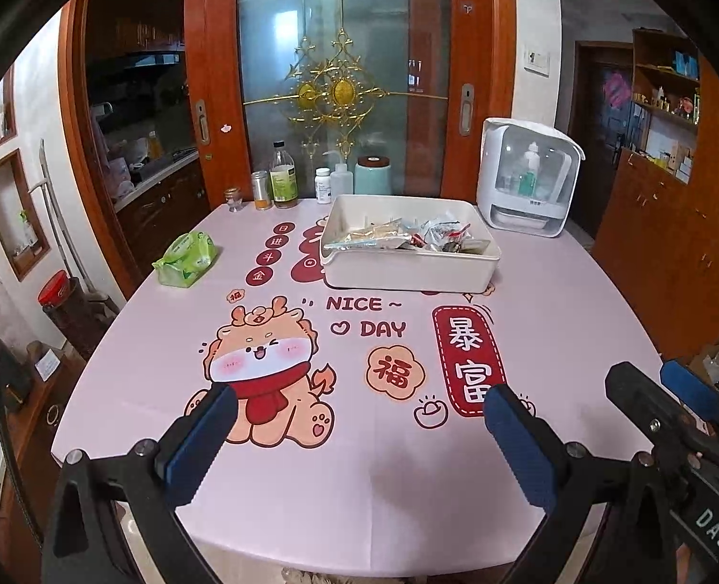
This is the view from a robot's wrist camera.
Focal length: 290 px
depth at the spot at x=363, y=392: 36.4 cm.
depth to the spot at x=238, y=315: 47.2 cm.
the spot at x=372, y=82 depth estimate: 66.8 cm.
the spot at x=409, y=171 vs the spot at x=159, y=335 farther: The spot at x=409, y=171.
estimated depth of the spot at x=462, y=394: 35.5 cm.
spatial distance the spot at x=278, y=372 to the spot at x=462, y=394: 25.2 cm.
the spot at x=278, y=372 depth value: 38.6 cm.
